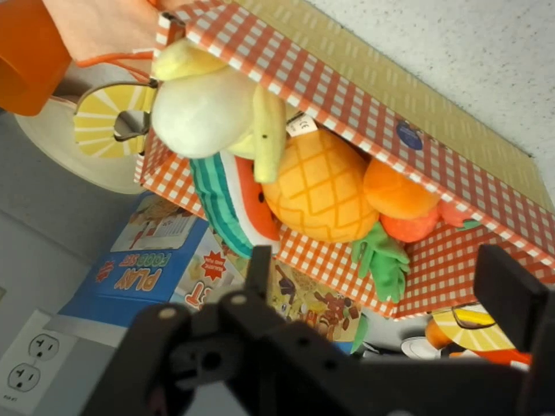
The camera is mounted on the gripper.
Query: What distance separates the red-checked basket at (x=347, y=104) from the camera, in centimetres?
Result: Approx. 21.8 centimetres.
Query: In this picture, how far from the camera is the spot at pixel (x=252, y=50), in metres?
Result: Approx. 0.204 metres.
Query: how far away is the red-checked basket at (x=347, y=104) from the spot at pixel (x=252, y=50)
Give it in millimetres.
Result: Approx. 55 millimetres.
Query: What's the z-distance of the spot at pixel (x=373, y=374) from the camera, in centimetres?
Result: Approx. 8.1 centimetres.
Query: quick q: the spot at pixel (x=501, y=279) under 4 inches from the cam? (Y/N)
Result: N.
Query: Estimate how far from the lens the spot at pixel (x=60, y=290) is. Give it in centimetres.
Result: Approx. 59.3 centimetres.
